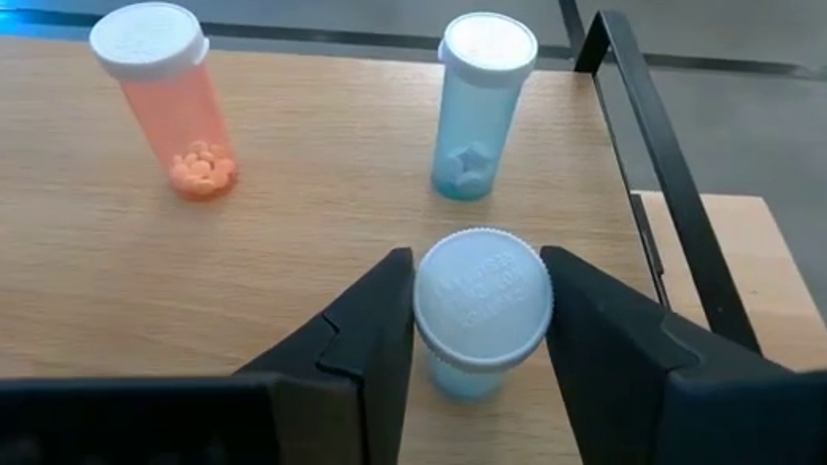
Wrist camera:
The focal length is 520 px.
If the teal bottle at x=476, y=321 and the orange-red bottle at x=173, y=102 swapped places, which one would move leftward in the picture, the orange-red bottle at x=173, y=102 or the teal bottle at x=476, y=321? -> The teal bottle.
If you set aside whichever of the orange-red bottle at x=173, y=102 and the teal bottle at x=476, y=321 is farther from the camera, is the orange-red bottle at x=173, y=102 what remains? -> No.
If a sheet slid horizontally across the camera's lens and covered the orange-red bottle at x=173, y=102 before the teal bottle at x=476, y=321, which side did it come in from, right or left? -> Left.
